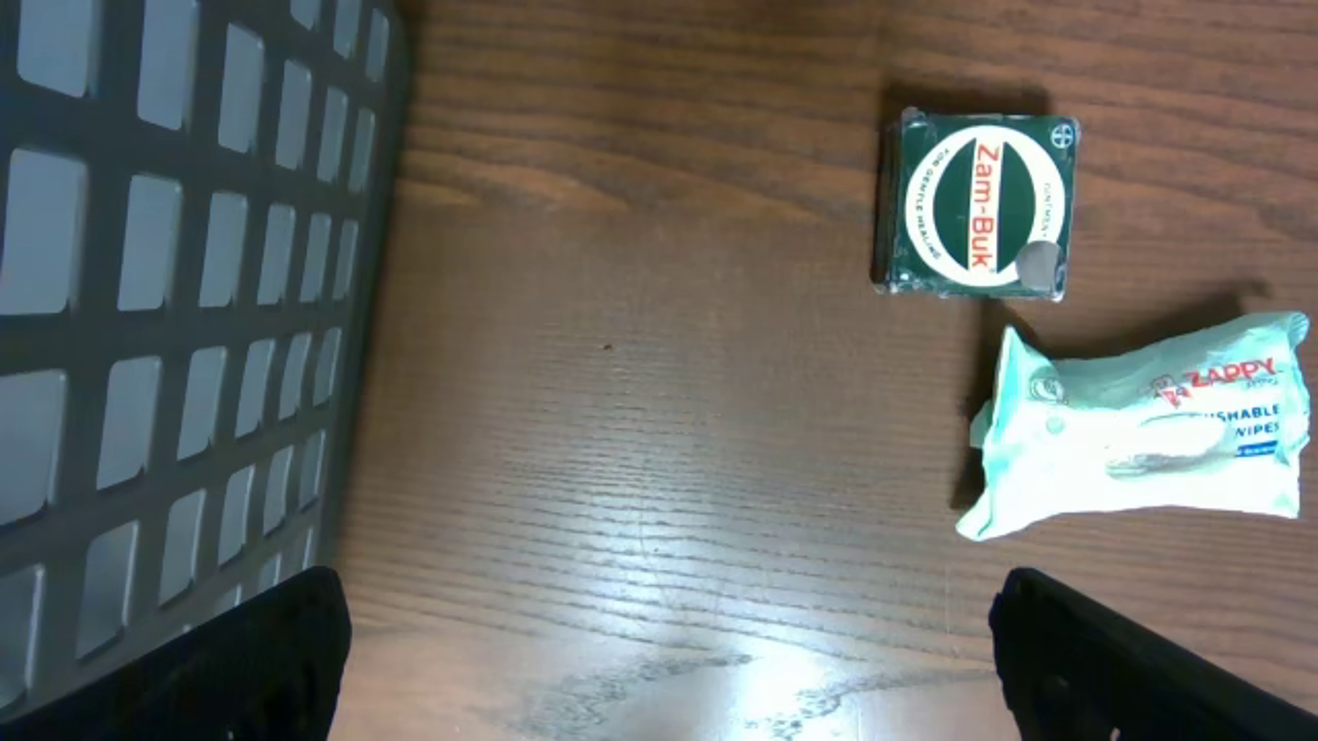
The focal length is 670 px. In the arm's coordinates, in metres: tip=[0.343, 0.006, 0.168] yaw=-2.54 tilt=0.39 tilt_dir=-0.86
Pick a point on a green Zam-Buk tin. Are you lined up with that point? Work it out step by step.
Green Zam-Buk tin: pixel (977, 184)
Going straight down, the gripper lands at: (681, 424)
Error right in the image: about 0.103 m
Error up in the image: about 0.090 m
Image right, in the arm's axes = (cos(yaw), sin(yaw)) = (cos(-2.54), sin(-2.54)) = (-0.824, -0.566)
Image up, in the arm's axes = (-sin(yaw), cos(yaw)) = (0.566, -0.824)
Move = error right * image right + error up * image up = 0.103 * (-0.824, -0.566) + 0.090 * (0.566, -0.824) = (-0.034, -0.132) m
Goal = tip + move = (0.343, 0.006) + (-0.034, -0.132) = (0.309, -0.126) m
Length of the move = sqrt((-0.034)^2 + (-0.132)^2) = 0.136 m
Lined up (within 0.02 m)? 0.136 >= 0.02, so no
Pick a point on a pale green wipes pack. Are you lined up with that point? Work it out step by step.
Pale green wipes pack: pixel (1164, 425)
Going straight down, the gripper lands at: (681, 424)
Error right in the image: about 0.166 m
Error up in the image: about 0.009 m
Image right, in the arm's axes = (cos(yaw), sin(yaw)) = (cos(-2.54), sin(-2.54)) = (-0.824, -0.566)
Image up, in the arm's axes = (-sin(yaw), cos(yaw)) = (0.566, -0.824)
Move = error right * image right + error up * image up = 0.166 * (-0.824, -0.566) + 0.009 * (0.566, -0.824) = (-0.132, -0.101) m
Goal = tip + move = (0.343, 0.006) + (-0.132, -0.101) = (0.211, -0.095) m
Length of the move = sqrt((-0.132)^2 + (-0.101)^2) = 0.166 m
Lined up (within 0.02 m)? 0.166 >= 0.02, so no
